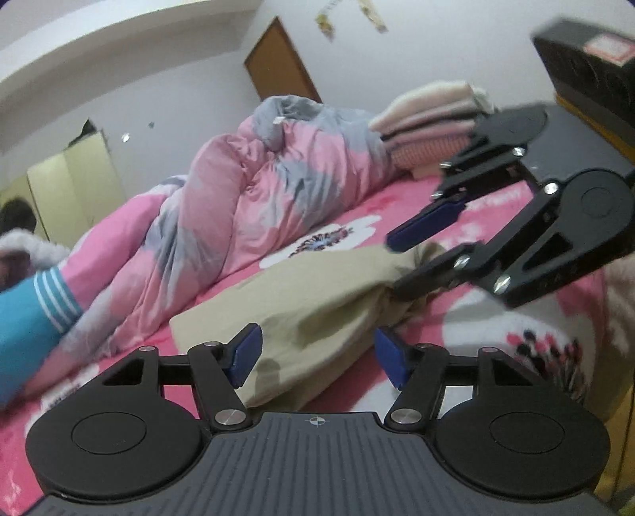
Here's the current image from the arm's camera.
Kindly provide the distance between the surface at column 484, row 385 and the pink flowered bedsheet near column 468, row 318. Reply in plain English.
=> A string stretched from the surface at column 484, row 385 to the pink flowered bedsheet near column 468, row 318 would measure 13.7 cm.
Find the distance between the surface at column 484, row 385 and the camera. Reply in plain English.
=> The distance from the camera to the surface at column 484, row 385 is 6.8 cm.
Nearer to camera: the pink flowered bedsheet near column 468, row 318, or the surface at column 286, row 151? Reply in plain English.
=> Between the pink flowered bedsheet near column 468, row 318 and the surface at column 286, row 151, the lens is nearest to the pink flowered bedsheet near column 468, row 318.
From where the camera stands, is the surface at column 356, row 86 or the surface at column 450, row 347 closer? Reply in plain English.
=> Between the surface at column 356, row 86 and the surface at column 450, row 347, the one more in the foreground is the surface at column 450, row 347.
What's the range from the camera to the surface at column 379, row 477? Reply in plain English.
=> Looking through the camera, the surface at column 379, row 477 is about 4.2 cm away.
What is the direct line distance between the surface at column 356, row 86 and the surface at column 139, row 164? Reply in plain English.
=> The surface at column 356, row 86 and the surface at column 139, row 164 are 181.9 cm apart.
